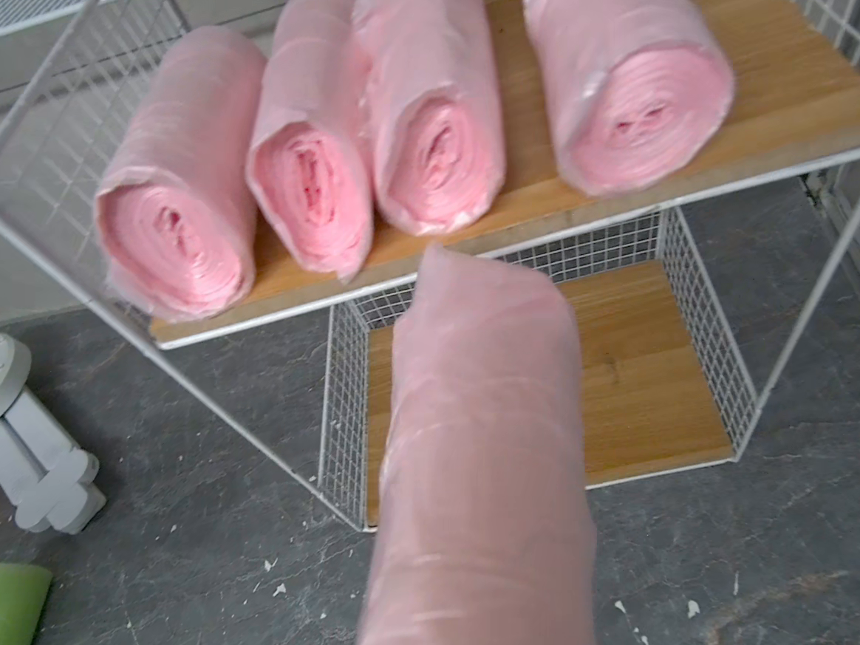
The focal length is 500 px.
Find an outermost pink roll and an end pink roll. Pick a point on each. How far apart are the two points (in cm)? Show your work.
Outermost pink roll: at (176, 208), depth: about 17.7 cm
End pink roll: at (309, 159), depth: about 16.3 cm
Gap across the image: about 5.3 cm
Depth gap = 17.7 - 16.3 = 1.4 cm
Total distance = sqrt(gap across the image^2 + depth gap^2) = sqrt(5.3^2 + 1.4^2) = 5.5 cm
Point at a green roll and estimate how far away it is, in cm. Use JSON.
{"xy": [3, 590], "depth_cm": 41.6}
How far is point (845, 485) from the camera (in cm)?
35.2
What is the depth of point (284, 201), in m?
0.17
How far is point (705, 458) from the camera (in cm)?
37.1
